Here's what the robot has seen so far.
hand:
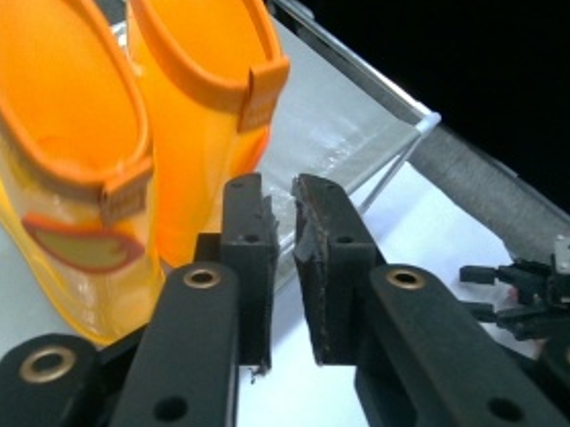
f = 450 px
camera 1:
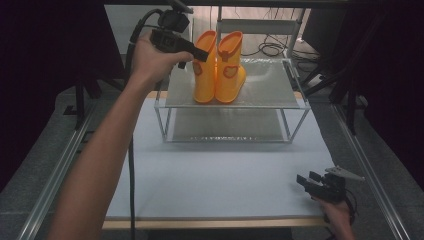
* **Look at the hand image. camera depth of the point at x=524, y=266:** 54.9 cm
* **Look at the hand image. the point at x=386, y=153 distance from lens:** 40.5 cm
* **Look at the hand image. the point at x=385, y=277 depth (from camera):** 7.9 cm
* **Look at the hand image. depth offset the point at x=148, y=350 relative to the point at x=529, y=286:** -47.5 cm
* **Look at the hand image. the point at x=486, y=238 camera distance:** 63.6 cm
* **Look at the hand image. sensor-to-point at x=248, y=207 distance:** 10.0 cm
